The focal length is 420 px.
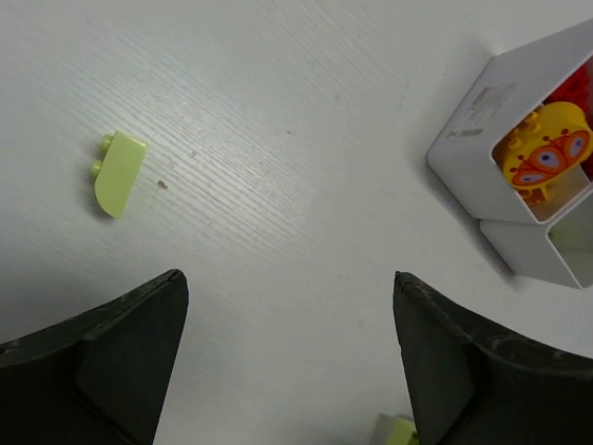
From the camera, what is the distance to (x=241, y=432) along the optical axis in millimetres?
312

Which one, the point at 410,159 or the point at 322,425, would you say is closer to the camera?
the point at 322,425

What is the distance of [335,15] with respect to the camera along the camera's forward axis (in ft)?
1.08

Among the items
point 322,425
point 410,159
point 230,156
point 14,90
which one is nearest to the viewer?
point 14,90

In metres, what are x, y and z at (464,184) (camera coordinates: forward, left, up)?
(0.363, -0.149, 0.034)

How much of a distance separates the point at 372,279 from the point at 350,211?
0.06 meters

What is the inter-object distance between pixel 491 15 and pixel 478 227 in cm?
20.8

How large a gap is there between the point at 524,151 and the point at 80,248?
0.31 metres

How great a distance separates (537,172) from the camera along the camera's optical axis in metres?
0.31

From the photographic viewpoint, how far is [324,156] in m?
0.33

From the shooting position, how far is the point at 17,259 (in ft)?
0.81

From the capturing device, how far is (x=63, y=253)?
0.839 ft

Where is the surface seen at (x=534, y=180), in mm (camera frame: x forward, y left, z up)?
(313, -182, 32)

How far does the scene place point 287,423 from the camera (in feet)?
1.08

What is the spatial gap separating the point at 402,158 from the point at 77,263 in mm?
267

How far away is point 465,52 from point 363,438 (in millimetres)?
370

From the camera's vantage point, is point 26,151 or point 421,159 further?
point 421,159

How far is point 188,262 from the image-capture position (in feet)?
0.95

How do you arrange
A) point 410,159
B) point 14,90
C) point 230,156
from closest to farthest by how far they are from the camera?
1. point 14,90
2. point 230,156
3. point 410,159

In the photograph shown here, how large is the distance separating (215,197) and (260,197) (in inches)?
1.32

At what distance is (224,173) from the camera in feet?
0.97

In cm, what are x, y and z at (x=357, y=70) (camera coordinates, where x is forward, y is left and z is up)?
(34.0, -5.0, 12.4)

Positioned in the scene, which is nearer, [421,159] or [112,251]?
[112,251]
